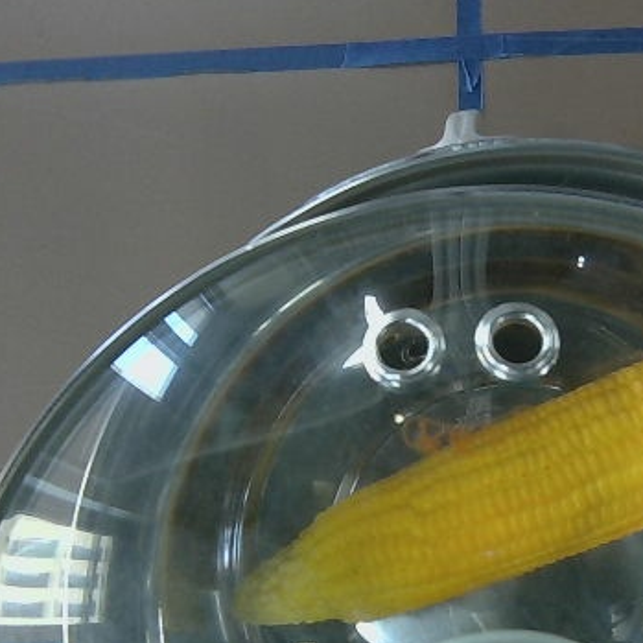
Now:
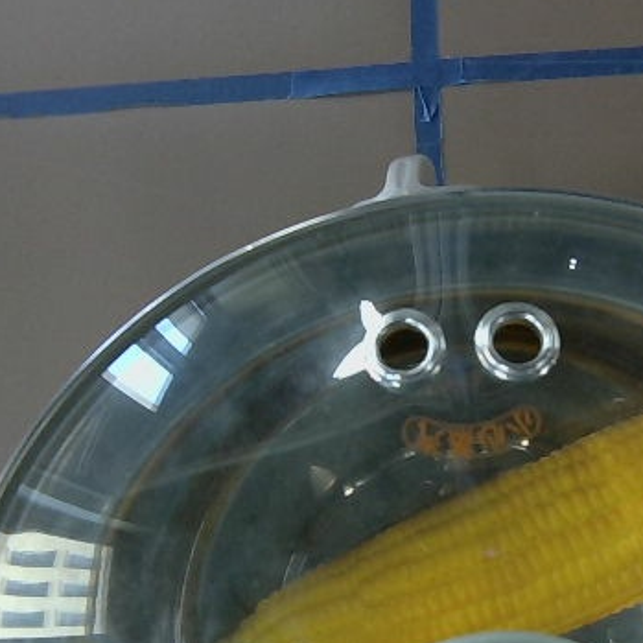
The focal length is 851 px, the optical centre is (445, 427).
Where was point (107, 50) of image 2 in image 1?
[176, 20]
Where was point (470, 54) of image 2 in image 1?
[511, 30]
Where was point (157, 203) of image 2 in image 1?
[218, 162]
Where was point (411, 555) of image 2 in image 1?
[458, 470]
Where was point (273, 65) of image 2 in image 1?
[329, 37]
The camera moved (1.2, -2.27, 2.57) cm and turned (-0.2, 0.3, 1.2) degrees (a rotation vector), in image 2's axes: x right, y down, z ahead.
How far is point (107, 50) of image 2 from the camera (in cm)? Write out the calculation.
Same point in image 1: (176, 20)
Lens distortion: small
Without the rotation = (176, 20) rotated by (0.2, -0.3, -1.2) degrees = (162, 21)
Disparity in x = 162 - 107 = 55 px
Pixels from centre = 162 - 445 = -283 px
Depth = (focal length · move right - pixels from centre · move ahead) / disparity = (851 · 1.2 - (-283) · 2.57) / 55 = (1021.2 - (-727.31)) / 55 = 1748.51 / 55 = 31.8 cm
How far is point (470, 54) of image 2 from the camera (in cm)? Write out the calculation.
Same point in image 1: (511, 30)
Lens distortion: small
Without the rotation = (511, 30) rotated by (0.2, -0.3, -1.2) degrees = (498, 25)
Disparity in y = 25 - 54 = -29 px
Pixels from centre = 25 - 427 = -402 px
Depth = (focal length · move down - pixels from centre · move ahead) / disparity = (851 · (-2.27) - (-402) · 2.57) / (-29) = (-1931.77 - (-1033.14)) / (-29) = -898.63 / (-29) = 31.0 cm
